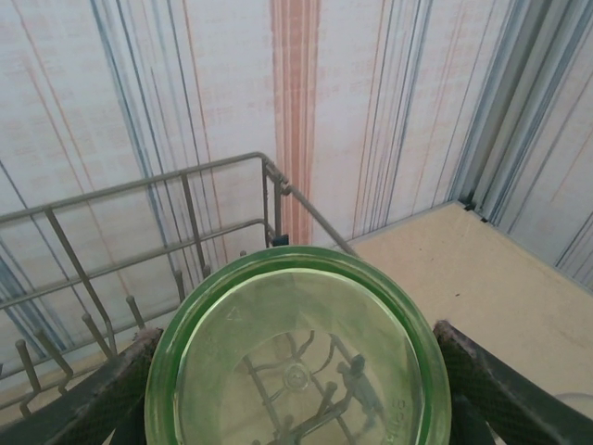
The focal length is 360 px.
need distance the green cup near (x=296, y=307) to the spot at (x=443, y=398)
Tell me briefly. Straight line: 35 millimetres.
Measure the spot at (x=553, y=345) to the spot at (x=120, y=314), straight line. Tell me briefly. Roughly 415 millimetres in a straight line.
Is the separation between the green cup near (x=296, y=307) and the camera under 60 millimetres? No
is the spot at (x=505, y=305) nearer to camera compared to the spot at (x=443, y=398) No
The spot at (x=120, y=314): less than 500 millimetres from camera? Yes
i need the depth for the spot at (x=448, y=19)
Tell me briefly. Its depth is about 351 millimetres.
